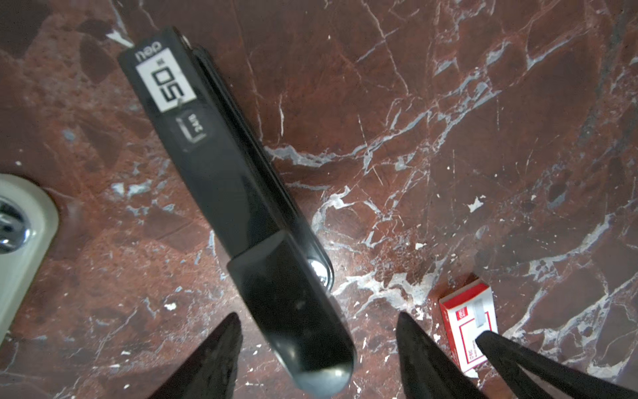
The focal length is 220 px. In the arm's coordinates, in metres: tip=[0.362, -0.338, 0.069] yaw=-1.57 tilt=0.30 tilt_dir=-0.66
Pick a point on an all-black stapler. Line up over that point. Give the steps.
All-black stapler: pixel (234, 180)
Spot straight below the gripper: (316, 328)
Gap right in the image: about -0.029 m
Gap up in the image: about 0.059 m
Image right, in the arm's axes = (cos(yaw), sin(yaw)) = (cos(-1.57), sin(-1.57)) = (0.001, -1.000)
Image up, in the arm's axes = (-sin(yaw), cos(yaw)) = (1.000, 0.001)
Move = gap right * image right + gap up * image up = -0.029 * (0.001, -1.000) + 0.059 * (1.000, 0.001) = (0.059, 0.029) m
New position = tip + move = (0.362, -0.338) + (0.059, 0.029) = (0.421, -0.309) m
Length of the move = sqrt(0.059^2 + 0.029^2) = 0.066 m
Lined up already (within 0.02 m)? 0.066 >= 0.02, so no
